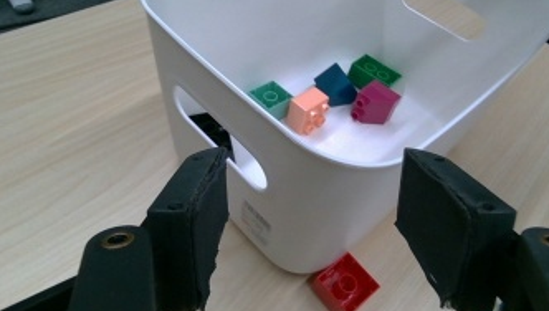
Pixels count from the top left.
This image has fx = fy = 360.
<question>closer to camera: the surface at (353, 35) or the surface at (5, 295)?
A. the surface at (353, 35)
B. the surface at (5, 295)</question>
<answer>B.</answer>
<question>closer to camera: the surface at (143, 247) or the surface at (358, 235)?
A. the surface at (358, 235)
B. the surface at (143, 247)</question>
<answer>B.</answer>
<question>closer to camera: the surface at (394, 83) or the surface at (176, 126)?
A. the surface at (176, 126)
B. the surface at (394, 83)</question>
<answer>A.</answer>
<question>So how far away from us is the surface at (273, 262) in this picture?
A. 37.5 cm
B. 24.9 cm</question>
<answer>B.</answer>
